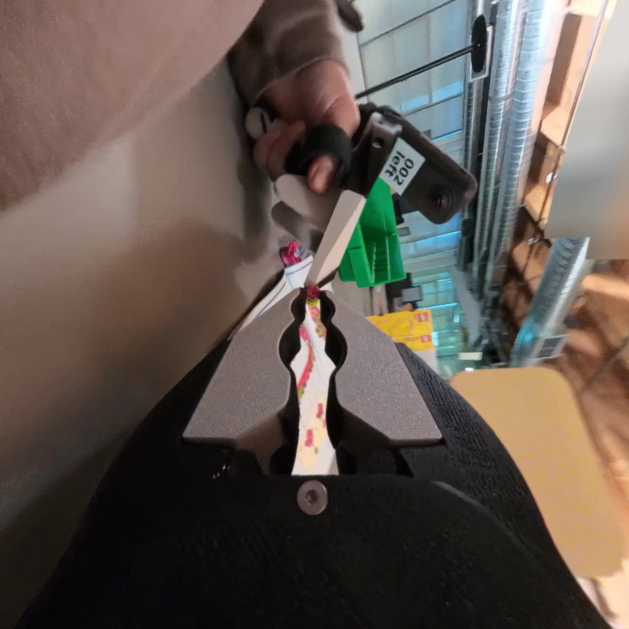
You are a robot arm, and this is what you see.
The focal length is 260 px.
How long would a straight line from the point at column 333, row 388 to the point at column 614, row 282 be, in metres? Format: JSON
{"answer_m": 5.002}
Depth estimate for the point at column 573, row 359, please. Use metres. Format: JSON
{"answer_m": 4.076}
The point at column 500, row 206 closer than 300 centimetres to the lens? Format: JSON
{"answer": false}
